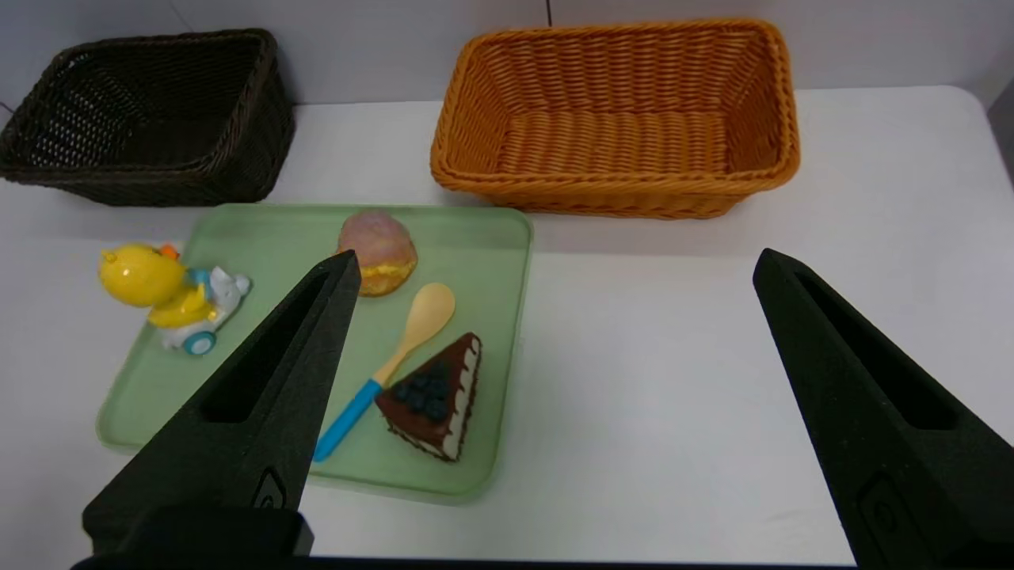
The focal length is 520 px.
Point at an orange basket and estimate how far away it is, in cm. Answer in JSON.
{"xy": [624, 121], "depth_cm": 51.7}
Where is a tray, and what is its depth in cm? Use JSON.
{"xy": [262, 240], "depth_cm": 54.0}
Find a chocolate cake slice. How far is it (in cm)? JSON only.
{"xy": [424, 404], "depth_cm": 37.0}
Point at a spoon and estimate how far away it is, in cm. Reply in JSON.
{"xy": [431, 311], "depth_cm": 45.7}
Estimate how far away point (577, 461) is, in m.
0.384
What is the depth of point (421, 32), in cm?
52.8
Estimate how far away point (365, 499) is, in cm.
39.8
